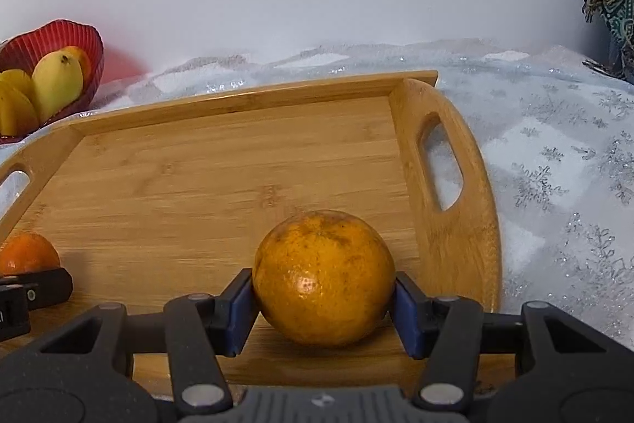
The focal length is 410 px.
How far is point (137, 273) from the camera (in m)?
0.208
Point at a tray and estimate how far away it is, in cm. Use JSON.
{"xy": [156, 201], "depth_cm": 25.8}
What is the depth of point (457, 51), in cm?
47.5
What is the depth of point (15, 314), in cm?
11.9
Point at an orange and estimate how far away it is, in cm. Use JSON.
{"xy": [324, 275], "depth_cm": 11.7}
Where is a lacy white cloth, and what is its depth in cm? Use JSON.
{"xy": [620, 223], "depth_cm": 19.8}
